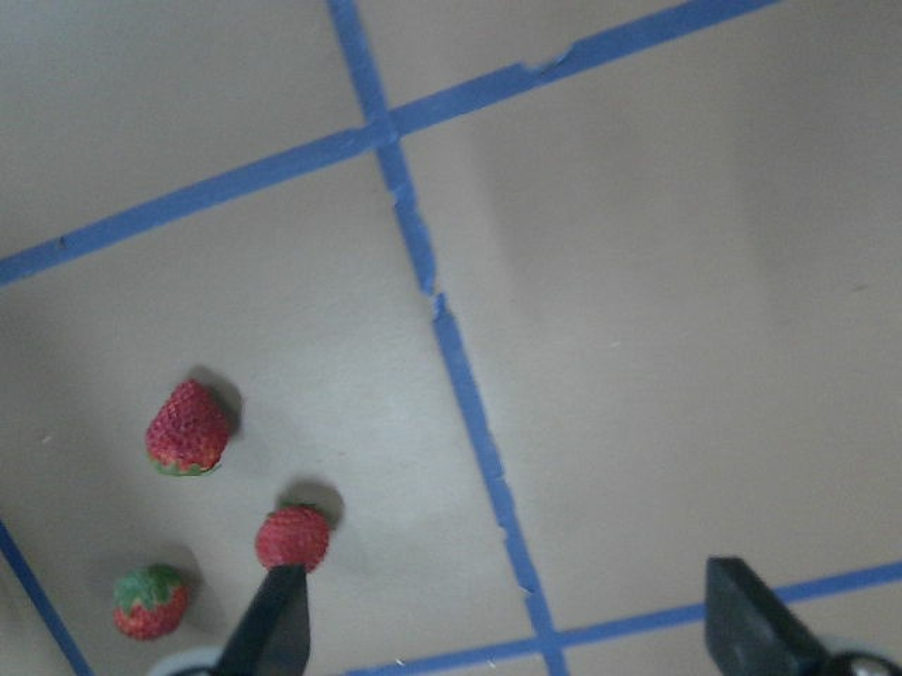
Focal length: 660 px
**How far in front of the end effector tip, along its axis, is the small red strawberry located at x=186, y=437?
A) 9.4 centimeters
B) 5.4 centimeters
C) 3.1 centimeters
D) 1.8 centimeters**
A)

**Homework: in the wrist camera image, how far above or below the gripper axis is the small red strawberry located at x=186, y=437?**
1.0 centimeters up

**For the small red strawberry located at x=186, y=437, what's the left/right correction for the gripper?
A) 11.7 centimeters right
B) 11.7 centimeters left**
B)

